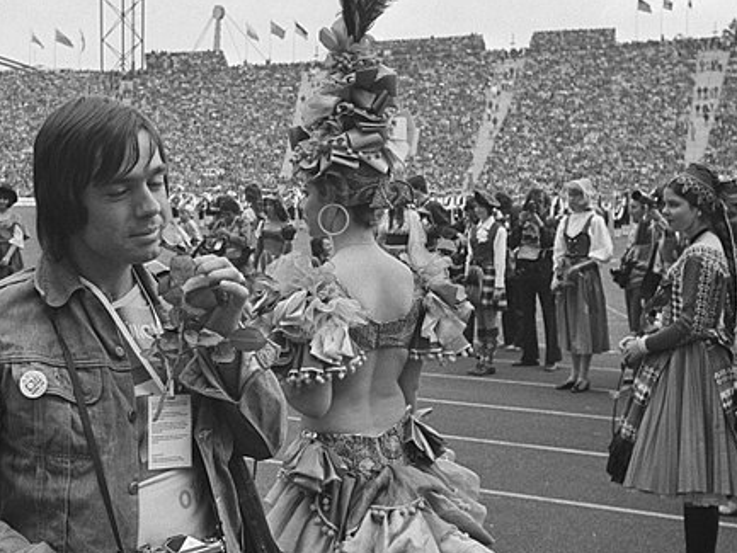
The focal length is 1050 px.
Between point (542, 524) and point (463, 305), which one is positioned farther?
point (542, 524)

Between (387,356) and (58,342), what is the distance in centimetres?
174

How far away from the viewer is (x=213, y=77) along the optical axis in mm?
64975

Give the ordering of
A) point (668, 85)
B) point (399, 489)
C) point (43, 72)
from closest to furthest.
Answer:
1. point (399, 489)
2. point (668, 85)
3. point (43, 72)

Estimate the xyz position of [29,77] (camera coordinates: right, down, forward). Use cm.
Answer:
(-2233, -1312, 6724)

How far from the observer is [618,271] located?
10.3 metres

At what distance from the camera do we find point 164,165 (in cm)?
197

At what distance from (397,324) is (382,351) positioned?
0.10 m

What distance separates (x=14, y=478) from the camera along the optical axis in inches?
70.2

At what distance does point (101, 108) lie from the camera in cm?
187

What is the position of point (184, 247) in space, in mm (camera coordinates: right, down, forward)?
(-352, -55, 1997)

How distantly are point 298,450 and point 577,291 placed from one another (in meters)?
7.66

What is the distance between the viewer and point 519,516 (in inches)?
253

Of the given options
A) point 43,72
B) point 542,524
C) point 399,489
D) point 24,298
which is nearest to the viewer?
point 24,298

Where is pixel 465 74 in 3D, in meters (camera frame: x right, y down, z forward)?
(5.40, -11.34, 59.15)

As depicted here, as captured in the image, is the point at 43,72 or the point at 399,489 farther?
the point at 43,72

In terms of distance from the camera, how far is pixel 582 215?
11.1 m

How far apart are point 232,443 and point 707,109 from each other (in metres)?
54.1

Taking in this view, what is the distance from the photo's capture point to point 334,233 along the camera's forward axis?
11.9 ft

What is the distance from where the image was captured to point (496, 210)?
13.0m

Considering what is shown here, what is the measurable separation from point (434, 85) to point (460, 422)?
2028 inches

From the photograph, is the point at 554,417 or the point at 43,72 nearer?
the point at 554,417

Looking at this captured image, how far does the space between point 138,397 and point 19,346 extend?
0.23 m
